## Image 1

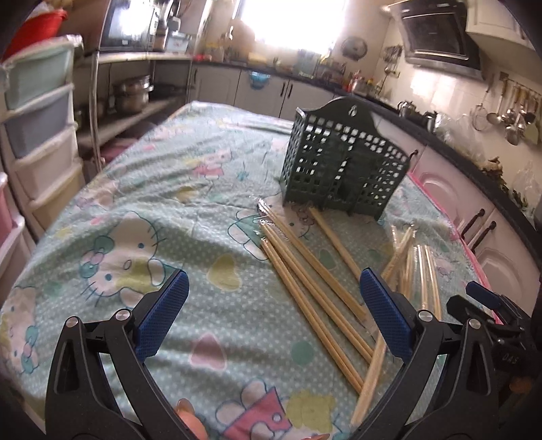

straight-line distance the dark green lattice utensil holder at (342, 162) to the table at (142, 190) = 265 mm
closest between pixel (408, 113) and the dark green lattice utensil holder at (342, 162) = The dark green lattice utensil holder at (342, 162)
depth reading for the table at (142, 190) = 238 mm
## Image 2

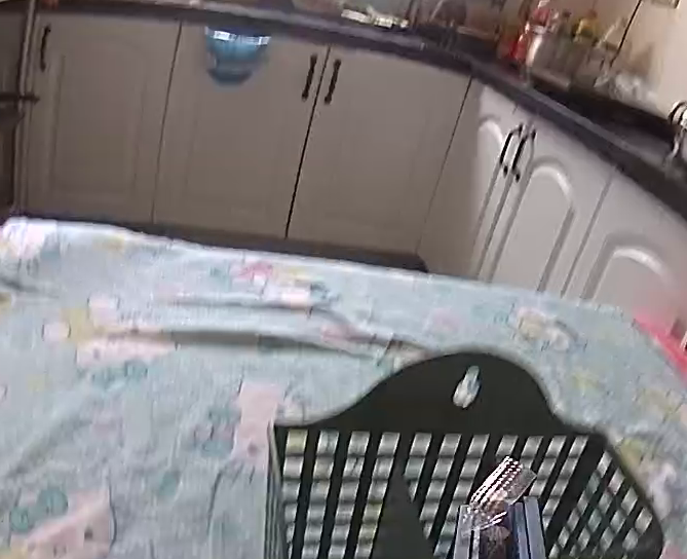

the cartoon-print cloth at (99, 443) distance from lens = 389 mm
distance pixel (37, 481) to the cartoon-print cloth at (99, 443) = 53 mm
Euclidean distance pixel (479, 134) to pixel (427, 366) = 1453 mm
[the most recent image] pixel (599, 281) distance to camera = 1012 mm
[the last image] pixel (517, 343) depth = 616 mm
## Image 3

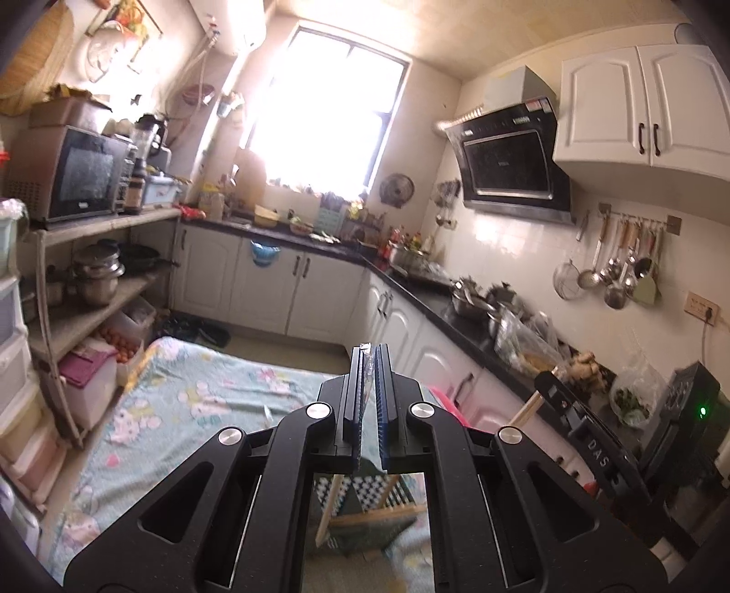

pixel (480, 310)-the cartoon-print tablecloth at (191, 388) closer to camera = The cartoon-print tablecloth at (191, 388)
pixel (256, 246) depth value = 1529 mm
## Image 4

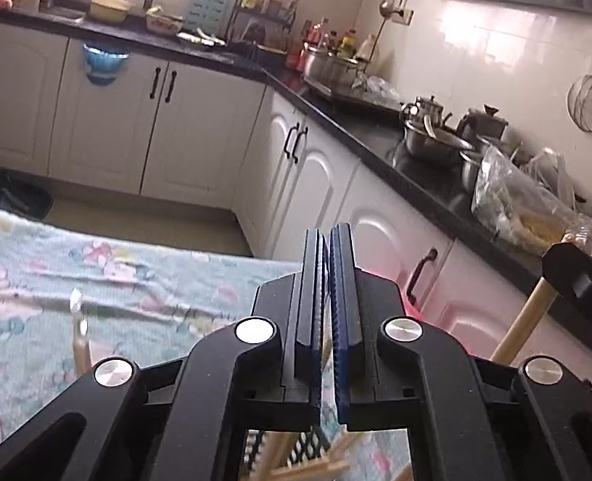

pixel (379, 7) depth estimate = 2004 mm
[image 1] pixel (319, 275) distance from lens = 205 mm
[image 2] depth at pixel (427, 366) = 268 mm
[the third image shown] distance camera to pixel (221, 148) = 1785 mm
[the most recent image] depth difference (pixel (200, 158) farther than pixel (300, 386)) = 1721 mm
